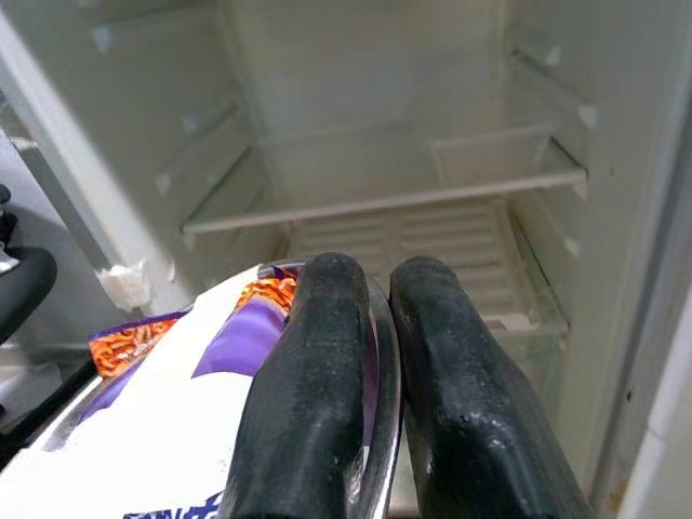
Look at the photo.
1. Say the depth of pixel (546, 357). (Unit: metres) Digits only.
0.48
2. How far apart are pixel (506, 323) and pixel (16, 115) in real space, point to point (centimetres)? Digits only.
45
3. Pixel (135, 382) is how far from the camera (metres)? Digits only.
0.13
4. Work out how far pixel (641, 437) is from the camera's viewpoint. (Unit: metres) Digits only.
0.34
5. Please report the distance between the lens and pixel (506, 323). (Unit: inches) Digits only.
18
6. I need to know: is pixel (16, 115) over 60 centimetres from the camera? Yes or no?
no
